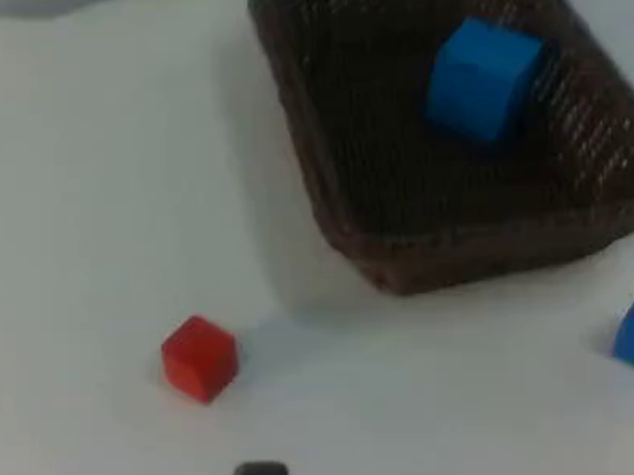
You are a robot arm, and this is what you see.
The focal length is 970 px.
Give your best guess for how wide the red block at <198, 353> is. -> The red block at <198, 353>: about 1.6in.
